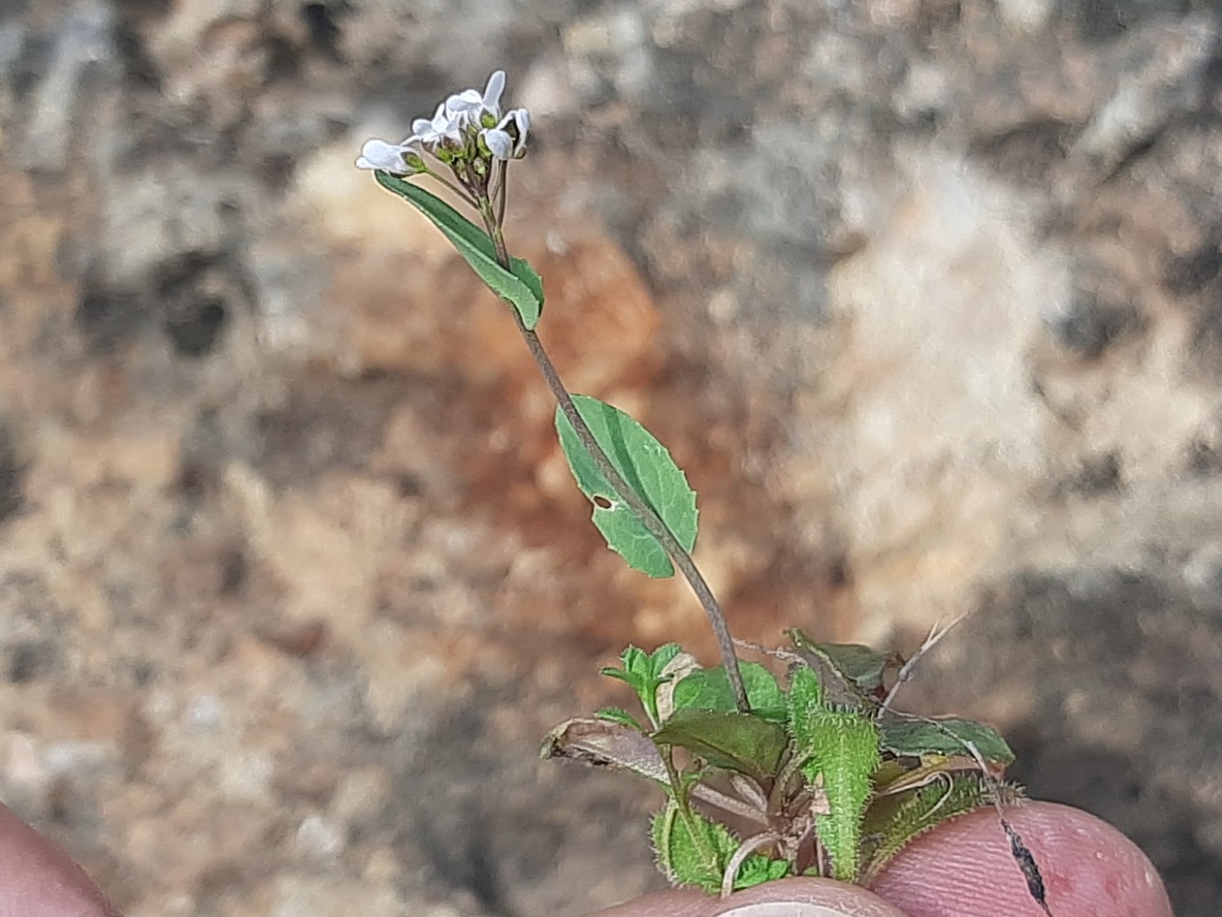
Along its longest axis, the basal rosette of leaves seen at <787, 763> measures 35 mm.
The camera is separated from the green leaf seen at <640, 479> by 149 mm.
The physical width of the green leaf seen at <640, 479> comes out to 7 mm.
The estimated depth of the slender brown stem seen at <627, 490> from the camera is 144 mm.
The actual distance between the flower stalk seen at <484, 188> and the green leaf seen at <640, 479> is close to 28 mm.
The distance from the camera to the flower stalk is 132 mm.
